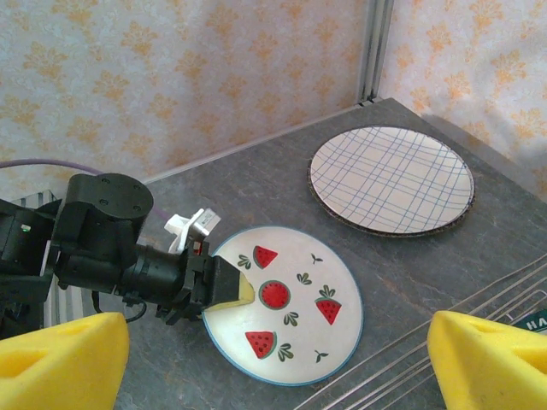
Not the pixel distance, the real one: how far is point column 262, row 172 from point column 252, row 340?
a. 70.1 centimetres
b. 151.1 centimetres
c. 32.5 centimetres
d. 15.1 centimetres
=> c.
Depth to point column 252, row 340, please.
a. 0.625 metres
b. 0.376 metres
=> b.
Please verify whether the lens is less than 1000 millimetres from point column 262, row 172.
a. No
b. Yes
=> b.
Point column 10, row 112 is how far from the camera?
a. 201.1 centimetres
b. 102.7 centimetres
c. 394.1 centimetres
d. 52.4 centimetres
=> d.
